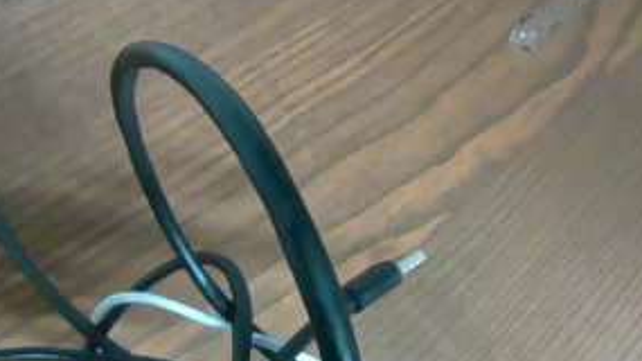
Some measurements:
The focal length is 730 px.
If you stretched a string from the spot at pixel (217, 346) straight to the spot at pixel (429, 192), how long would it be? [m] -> 0.123 m
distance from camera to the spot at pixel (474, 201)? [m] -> 0.354 m
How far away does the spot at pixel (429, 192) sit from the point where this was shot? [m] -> 0.348 m
